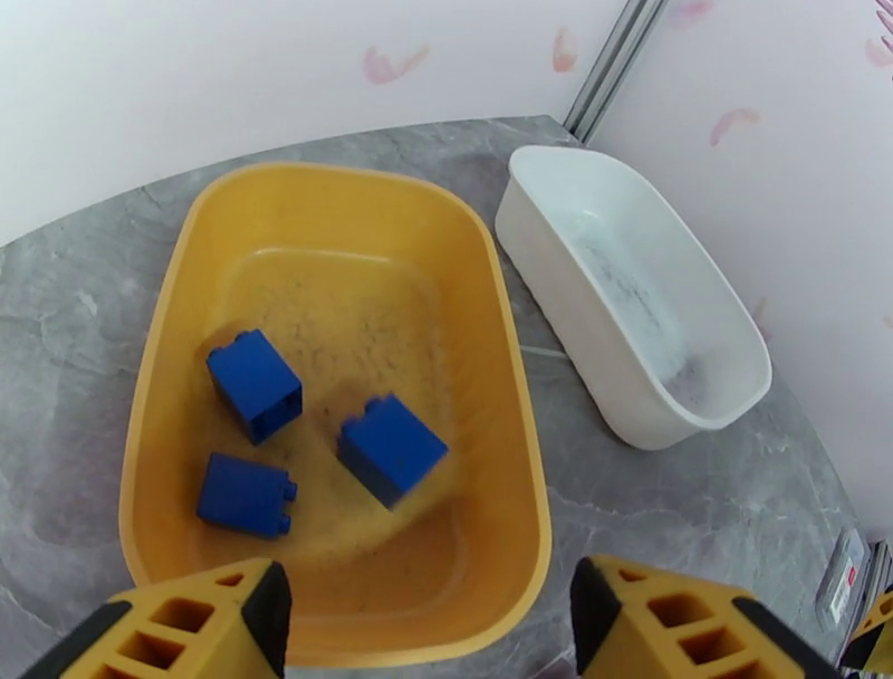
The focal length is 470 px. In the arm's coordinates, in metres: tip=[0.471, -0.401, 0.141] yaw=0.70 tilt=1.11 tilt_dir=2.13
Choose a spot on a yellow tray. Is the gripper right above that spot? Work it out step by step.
Yellow tray: pixel (508, 370)
Spot straight below the gripper: (359, 607)
Offset right in the image ≈ 0.053 m
Offset up in the image ≈ 0.103 m
Image right, in the arm's axes = (cos(yaw), sin(yaw)) = (cos(0.70), sin(0.70)) = (0.765, 0.644)
Image up, in the arm's axes = (-sin(yaw), cos(yaw)) = (-0.644, 0.765)
Move = offset right × image right + offset up × image up = 0.053 × (0.765, 0.644) + 0.103 × (-0.644, 0.765) = (-0.026, 0.113) m
Goal = tip + move = (0.471, -0.401) + (-0.026, 0.113) = (0.445, -0.288) m
Length of the move = √((-0.026)² + 0.113²) = 0.116 m
Lined up (within 0.02 m)? 0.116 ≥ 0.02, so no
